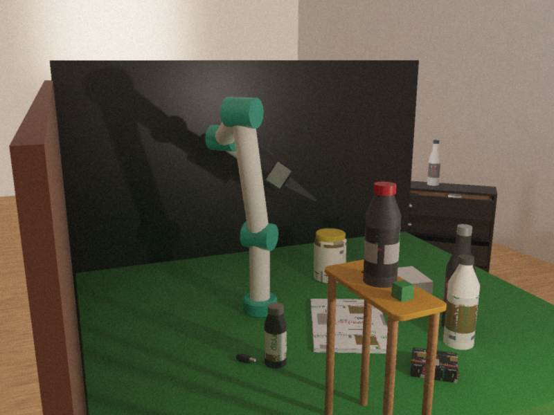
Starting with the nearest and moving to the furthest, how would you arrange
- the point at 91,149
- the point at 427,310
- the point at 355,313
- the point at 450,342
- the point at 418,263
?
the point at 427,310
the point at 450,342
the point at 355,313
the point at 91,149
the point at 418,263

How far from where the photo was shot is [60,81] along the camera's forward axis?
1.386 meters

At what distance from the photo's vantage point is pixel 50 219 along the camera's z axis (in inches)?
14.10

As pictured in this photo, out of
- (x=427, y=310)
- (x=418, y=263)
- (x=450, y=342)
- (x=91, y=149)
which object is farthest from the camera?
(x=418, y=263)

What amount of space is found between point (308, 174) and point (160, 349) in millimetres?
778

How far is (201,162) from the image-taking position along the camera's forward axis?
1569 millimetres

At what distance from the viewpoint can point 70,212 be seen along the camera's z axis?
4.829 ft

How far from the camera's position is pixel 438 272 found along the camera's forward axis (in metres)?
1.526

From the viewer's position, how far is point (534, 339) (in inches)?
45.67

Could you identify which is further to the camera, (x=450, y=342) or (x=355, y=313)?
(x=355, y=313)

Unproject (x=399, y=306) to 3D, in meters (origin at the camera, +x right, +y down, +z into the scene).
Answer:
(0.161, 0.130, 0.723)

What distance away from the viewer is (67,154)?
143.3 cm

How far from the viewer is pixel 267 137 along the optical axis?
162.3 cm

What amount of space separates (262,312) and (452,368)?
0.433m

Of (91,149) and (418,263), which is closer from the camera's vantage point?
(91,149)

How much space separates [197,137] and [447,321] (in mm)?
831

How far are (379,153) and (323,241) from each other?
492 millimetres

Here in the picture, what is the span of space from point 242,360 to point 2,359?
5.573ft

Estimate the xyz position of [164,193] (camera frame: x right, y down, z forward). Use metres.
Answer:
(-0.317, -0.040, 1.551)

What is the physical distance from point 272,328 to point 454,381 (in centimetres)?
34.4

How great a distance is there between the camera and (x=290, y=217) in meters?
1.715

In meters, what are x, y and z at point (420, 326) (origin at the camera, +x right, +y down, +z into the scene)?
(0.316, 0.262, 1.217)
